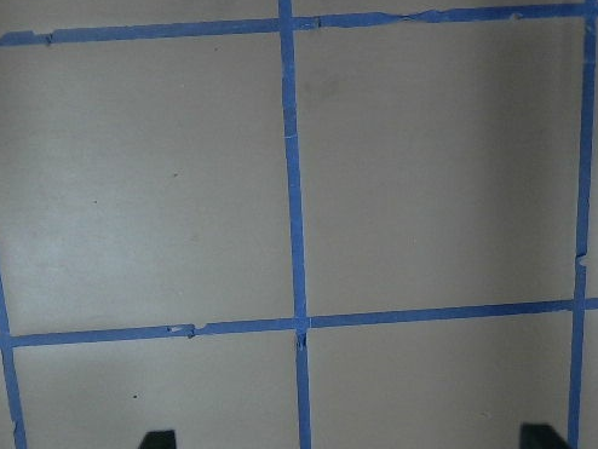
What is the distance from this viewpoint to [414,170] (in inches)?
17.84

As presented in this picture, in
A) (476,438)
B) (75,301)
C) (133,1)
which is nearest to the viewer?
(133,1)

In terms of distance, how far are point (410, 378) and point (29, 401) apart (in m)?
0.325

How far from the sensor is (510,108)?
0.448 metres

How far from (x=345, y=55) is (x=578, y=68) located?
18.4 cm

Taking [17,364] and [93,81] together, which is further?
[17,364]

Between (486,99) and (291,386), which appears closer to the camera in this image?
(486,99)

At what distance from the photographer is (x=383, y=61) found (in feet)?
1.438

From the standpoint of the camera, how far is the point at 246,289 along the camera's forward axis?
0.464 meters

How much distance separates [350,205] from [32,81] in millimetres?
263

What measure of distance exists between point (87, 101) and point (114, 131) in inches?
1.17

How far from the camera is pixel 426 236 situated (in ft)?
1.517

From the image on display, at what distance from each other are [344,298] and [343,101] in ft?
0.526

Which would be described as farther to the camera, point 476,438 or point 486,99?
point 476,438

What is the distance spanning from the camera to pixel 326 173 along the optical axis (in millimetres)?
451

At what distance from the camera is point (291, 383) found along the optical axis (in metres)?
0.479

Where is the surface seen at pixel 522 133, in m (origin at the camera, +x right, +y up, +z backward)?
(0.179, 0.073, -0.451)

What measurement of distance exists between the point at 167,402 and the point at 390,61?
335 millimetres

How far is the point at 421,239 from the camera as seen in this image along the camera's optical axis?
46.3 cm

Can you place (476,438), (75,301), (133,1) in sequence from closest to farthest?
(133,1), (75,301), (476,438)

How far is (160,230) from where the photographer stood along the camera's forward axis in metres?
0.454

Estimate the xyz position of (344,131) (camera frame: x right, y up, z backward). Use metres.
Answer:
(0.036, 0.074, -0.446)

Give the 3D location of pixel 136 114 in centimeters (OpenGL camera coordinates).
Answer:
(-12.6, 8.5, -43.8)
